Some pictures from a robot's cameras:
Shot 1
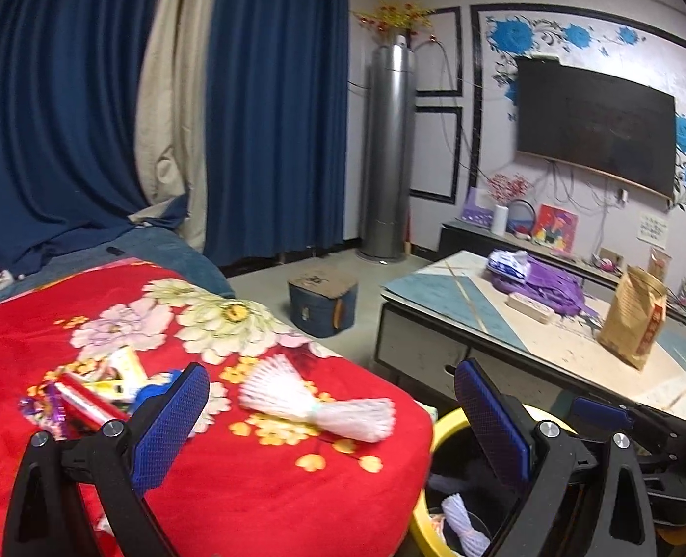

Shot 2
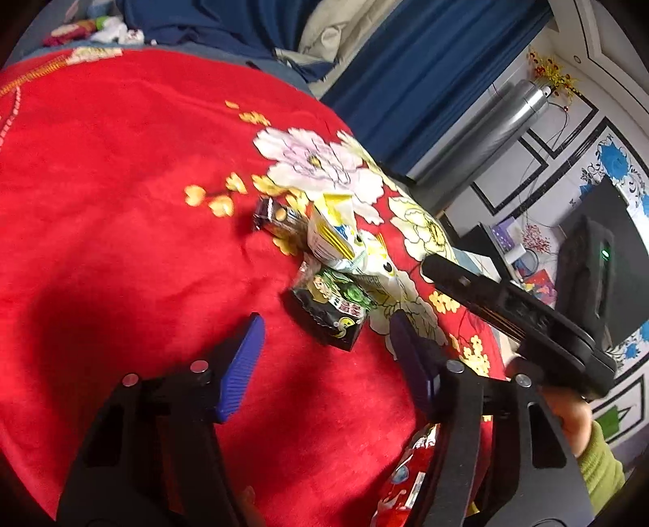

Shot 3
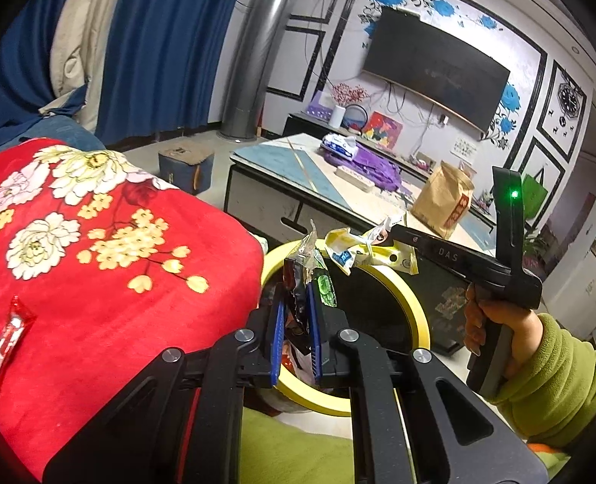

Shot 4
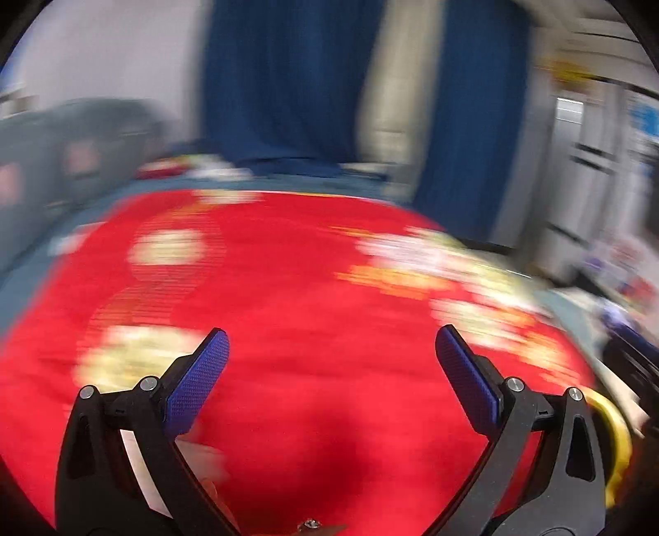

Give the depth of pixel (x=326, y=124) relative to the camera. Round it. 1.5 m, roughly.
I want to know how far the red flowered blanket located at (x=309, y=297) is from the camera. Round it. I'd say 0.3 m.
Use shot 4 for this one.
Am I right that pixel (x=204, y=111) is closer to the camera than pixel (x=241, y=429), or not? no
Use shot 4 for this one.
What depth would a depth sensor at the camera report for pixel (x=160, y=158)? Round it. Depth: 1.2 m.
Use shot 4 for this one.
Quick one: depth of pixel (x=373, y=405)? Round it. The depth is 0.2 m.
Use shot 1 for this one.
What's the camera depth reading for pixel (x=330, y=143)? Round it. Pixel (x=330, y=143) sits about 2.1 m away.
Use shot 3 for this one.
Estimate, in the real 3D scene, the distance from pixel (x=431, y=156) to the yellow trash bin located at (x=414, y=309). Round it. About 1.9 m apart.
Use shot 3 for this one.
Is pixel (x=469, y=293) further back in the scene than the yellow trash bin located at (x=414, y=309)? no
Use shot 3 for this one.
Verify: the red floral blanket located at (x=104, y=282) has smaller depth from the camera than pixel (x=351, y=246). yes
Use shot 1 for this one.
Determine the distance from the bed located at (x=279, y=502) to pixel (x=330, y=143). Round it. About 2.2 m, straight-line.
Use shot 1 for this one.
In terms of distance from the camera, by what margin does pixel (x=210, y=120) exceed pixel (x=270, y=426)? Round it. I'd say 1.3 m.
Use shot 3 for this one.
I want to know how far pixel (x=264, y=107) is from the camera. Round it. It's roughly 2.2 m from the lens.
